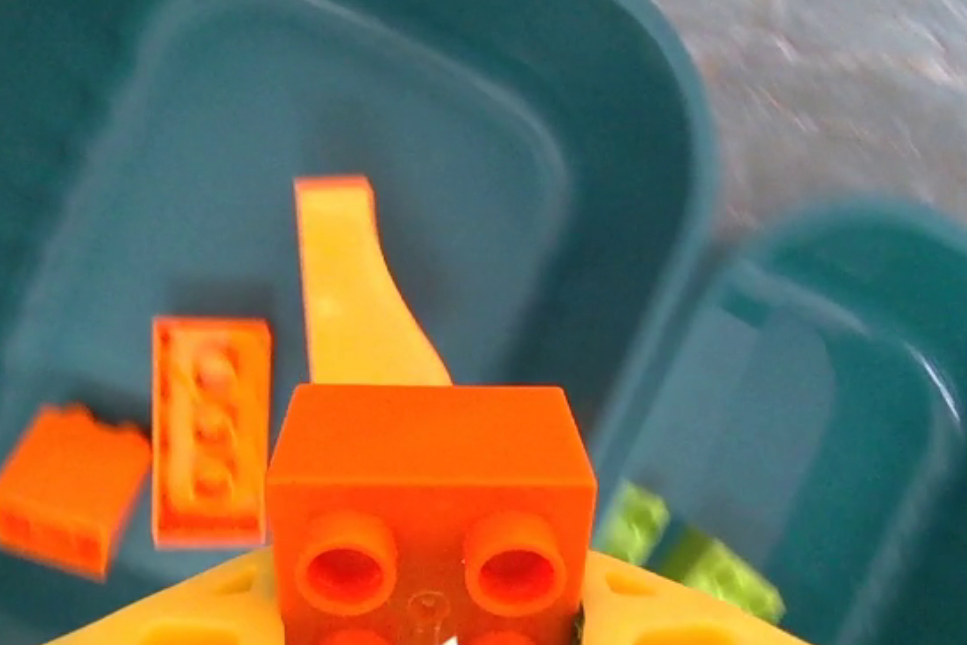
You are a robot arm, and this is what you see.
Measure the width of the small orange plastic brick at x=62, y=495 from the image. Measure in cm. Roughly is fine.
3cm
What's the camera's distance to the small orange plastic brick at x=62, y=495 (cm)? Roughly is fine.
18cm
